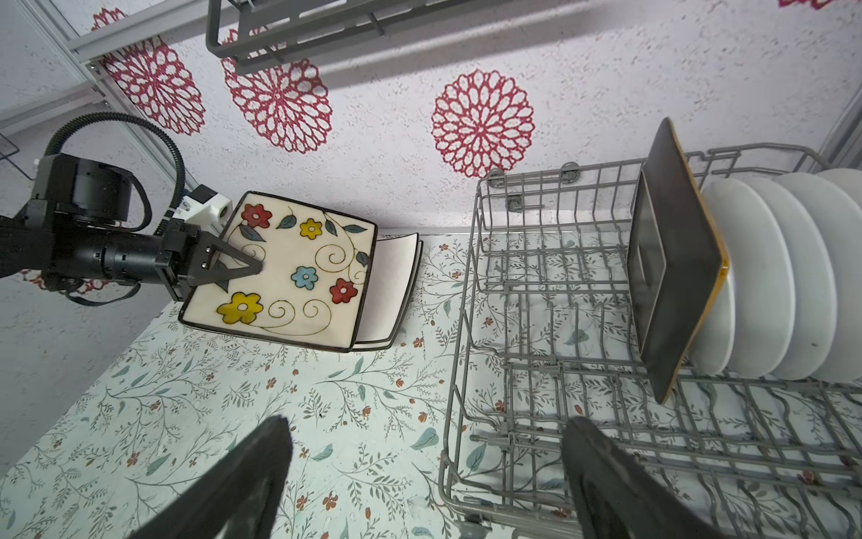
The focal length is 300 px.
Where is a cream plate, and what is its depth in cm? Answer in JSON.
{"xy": [297, 304], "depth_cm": 41.7}
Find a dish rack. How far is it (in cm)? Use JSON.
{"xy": [752, 448], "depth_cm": 28.0}
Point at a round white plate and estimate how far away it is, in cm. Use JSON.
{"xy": [746, 223], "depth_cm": 24.5}
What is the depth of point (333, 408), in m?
0.41
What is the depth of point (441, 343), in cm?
43.9
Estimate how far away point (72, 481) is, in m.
0.44
